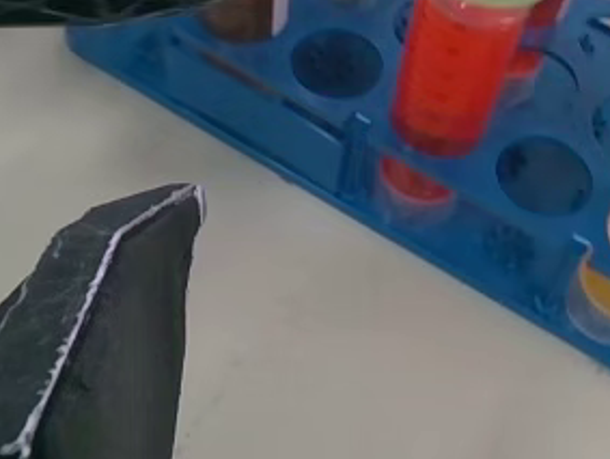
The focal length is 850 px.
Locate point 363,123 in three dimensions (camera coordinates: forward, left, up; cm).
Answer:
(24.5, -1.7, 3.1)

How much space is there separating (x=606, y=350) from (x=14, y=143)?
0.645ft

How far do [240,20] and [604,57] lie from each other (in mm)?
121

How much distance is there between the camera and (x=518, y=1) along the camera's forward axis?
18.5cm

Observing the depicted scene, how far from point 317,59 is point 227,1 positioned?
0.118 ft

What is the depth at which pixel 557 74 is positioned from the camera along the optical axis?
26.7 centimetres

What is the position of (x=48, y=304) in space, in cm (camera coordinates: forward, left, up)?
(7.1, 2.0, -0.6)

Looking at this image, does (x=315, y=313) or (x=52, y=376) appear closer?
(x=52, y=376)

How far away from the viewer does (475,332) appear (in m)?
0.263

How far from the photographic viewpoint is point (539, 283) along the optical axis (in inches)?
10.15

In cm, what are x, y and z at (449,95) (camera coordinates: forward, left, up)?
(22.1, -3.8, 3.5)

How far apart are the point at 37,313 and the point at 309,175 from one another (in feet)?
0.685

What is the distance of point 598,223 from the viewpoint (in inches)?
9.39

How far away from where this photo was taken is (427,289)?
0.884 ft

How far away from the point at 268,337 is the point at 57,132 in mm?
98

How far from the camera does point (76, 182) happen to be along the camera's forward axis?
0.275m

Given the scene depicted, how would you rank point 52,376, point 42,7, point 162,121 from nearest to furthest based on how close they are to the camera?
point 52,376, point 42,7, point 162,121

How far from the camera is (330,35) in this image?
0.867 feet

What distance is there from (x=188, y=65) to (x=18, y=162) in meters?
0.062

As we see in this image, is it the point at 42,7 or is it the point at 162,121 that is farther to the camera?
the point at 162,121

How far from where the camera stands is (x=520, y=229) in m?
0.243

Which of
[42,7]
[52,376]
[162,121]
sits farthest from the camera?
[162,121]

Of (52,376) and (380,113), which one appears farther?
(380,113)
